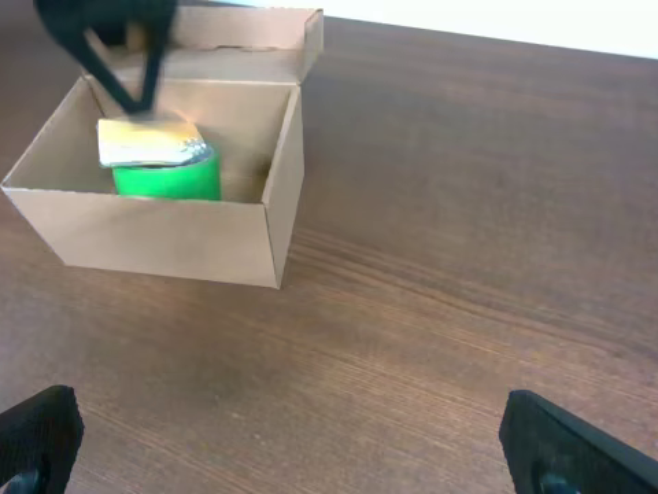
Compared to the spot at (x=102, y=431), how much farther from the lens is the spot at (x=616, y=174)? Depth difference is 15.0 cm.
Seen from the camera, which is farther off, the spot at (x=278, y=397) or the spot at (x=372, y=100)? The spot at (x=372, y=100).
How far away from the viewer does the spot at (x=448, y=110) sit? Somewhere near 50.0 cm.
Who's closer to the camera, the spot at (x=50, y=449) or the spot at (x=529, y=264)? The spot at (x=50, y=449) is nearer the lens.
